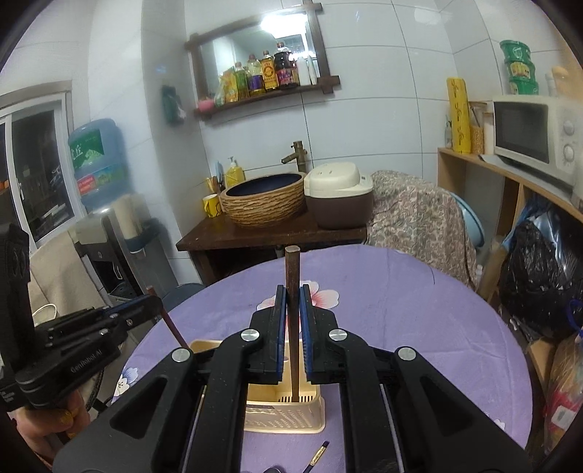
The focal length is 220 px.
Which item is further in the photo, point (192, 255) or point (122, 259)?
point (192, 255)

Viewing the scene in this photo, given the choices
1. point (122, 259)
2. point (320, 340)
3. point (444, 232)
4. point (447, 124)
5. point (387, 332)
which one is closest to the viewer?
point (320, 340)

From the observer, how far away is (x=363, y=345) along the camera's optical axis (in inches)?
2.82

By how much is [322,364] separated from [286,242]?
2.395ft

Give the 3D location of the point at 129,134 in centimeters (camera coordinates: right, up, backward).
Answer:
(-74.5, 46.3, -74.9)

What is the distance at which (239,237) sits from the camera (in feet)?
2.764

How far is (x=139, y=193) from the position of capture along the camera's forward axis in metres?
0.882

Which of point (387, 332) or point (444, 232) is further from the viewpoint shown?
point (444, 232)

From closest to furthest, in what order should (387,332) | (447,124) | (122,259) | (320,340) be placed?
(320,340), (387,332), (122,259), (447,124)

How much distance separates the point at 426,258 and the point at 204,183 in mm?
1138

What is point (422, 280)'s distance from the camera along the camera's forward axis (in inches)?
16.87

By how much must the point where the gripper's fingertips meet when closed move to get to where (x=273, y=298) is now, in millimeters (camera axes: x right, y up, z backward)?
(-43, -107, -358)

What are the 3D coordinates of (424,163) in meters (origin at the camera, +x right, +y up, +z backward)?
(0.708, 0.383, -1.005)

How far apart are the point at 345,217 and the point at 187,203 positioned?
2.478 ft

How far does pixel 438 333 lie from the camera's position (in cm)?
30.7

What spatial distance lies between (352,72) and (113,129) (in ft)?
3.831

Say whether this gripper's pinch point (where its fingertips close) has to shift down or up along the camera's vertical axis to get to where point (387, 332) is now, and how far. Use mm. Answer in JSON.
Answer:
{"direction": "down", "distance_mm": 136}

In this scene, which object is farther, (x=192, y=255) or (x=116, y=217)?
(x=192, y=255)

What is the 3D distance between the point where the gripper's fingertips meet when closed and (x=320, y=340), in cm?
5.1

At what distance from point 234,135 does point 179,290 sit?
34.02 inches

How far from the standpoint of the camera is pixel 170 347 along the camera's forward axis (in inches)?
15.12

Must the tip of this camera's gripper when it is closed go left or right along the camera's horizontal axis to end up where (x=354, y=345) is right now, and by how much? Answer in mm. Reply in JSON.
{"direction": "right", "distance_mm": 21}

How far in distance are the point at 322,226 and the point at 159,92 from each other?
959mm

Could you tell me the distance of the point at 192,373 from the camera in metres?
0.060

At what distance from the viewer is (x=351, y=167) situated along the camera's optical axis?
0.750 meters

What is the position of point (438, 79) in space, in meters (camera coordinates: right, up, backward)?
(0.770, 0.819, -0.767)

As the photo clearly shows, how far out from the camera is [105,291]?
2.831 feet
